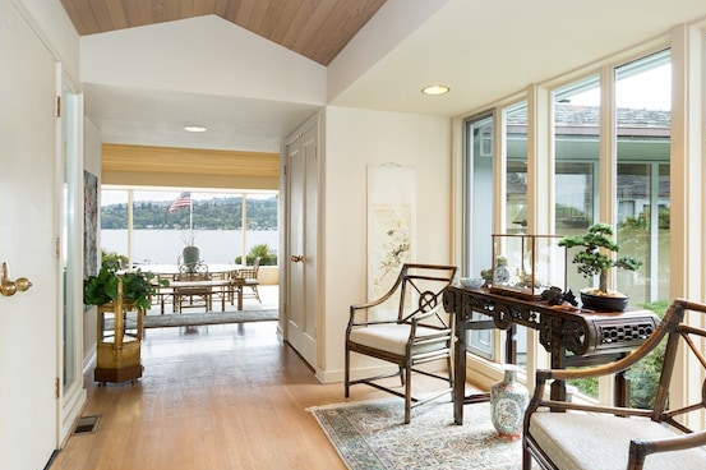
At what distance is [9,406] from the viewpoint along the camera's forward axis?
6.25 ft

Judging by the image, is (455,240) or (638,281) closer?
(638,281)

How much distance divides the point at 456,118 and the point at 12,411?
3559mm

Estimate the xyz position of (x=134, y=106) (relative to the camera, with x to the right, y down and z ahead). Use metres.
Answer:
(-1.72, -1.01, 3.90)

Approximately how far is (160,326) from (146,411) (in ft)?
10.2

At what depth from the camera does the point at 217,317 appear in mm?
6690

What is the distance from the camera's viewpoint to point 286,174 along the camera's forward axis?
5150 millimetres

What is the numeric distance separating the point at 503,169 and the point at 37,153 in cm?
294

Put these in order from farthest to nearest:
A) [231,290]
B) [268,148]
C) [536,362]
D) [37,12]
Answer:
[231,290], [268,148], [536,362], [37,12]

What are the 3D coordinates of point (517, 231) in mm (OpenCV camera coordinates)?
(1193, -23, 3544)

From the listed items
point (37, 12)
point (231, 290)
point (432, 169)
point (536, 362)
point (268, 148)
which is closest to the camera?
point (37, 12)

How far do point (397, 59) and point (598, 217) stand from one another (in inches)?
58.0

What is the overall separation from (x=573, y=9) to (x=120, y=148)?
645cm

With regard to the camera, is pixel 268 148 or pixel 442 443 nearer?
pixel 442 443

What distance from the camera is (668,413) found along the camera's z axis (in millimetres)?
1760

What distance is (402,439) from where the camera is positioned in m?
2.74

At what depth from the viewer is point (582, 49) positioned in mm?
2548

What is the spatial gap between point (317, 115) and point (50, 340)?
8.05ft

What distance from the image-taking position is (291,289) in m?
4.96

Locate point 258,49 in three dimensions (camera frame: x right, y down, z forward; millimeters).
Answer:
(-694, -1366, 3635)

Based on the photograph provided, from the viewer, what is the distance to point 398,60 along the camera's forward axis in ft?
9.15

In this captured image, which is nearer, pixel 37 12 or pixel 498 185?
pixel 37 12

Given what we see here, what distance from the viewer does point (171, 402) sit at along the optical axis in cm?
335
